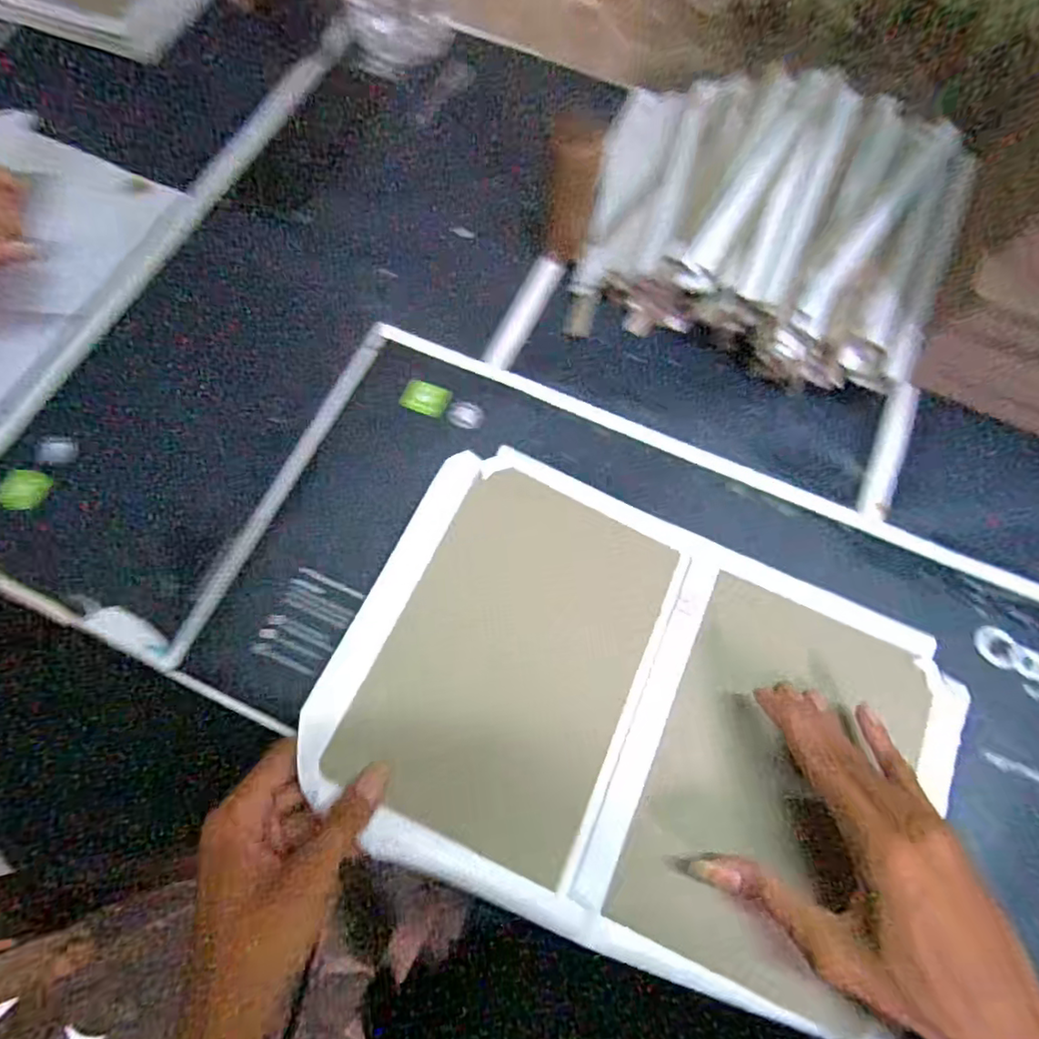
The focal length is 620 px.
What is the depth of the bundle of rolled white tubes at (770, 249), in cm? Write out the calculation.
Endpoints: (597, 182), (950, 260)
Real size ≈ 27.1 cm
Size in pixels = sqrt((950 - 597)^2 + (260 - 182)^2) = 362 px
Distance = focal length * real size / size in pixels = 620 * 27.1 / 362 = 46.4 cm
